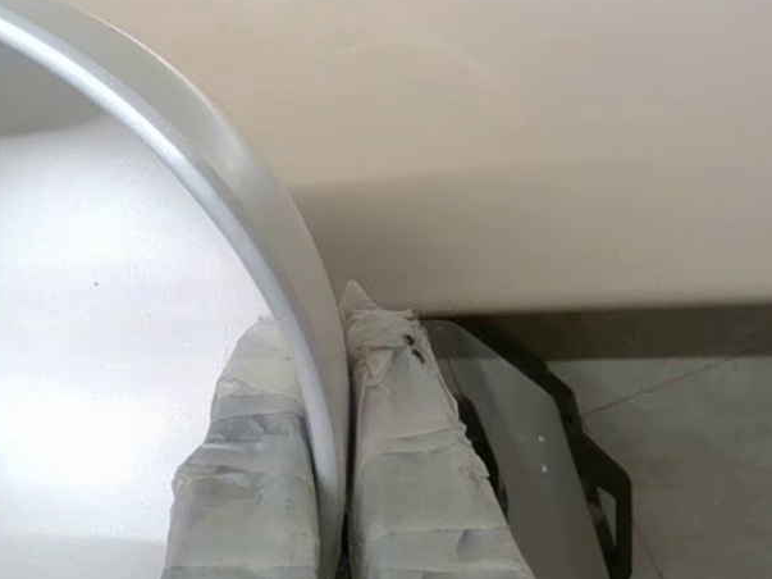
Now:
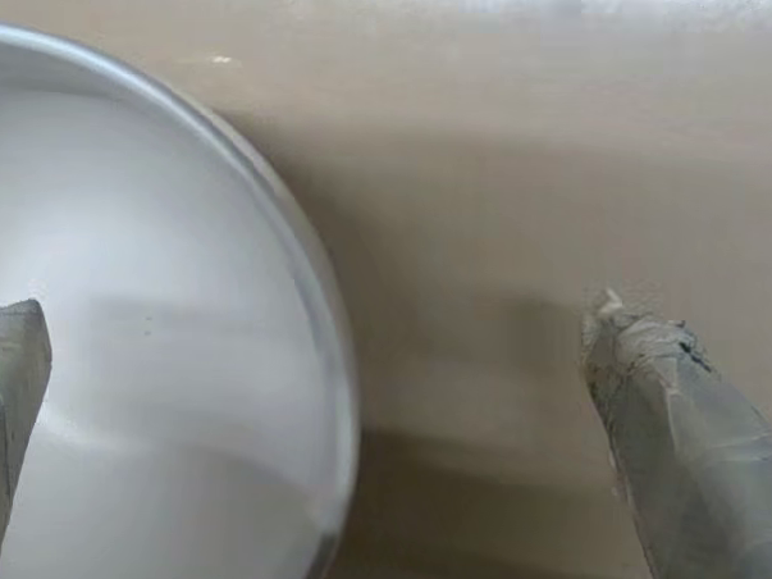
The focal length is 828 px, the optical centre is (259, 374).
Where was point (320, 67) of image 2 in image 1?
out of view
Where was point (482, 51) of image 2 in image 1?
out of view
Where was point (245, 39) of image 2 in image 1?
out of view
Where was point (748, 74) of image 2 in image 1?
out of view
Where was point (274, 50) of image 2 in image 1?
out of view
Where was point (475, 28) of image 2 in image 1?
out of view
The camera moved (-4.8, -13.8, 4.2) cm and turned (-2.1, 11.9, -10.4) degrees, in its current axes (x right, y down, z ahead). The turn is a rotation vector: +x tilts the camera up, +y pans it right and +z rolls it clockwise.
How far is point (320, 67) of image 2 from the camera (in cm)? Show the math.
In image 1: out of view, so can't triangulate
Depth ≈ 15.6 cm
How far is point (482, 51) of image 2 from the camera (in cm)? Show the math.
In image 1: out of view, so can't triangulate
Depth ≈ 14.9 cm
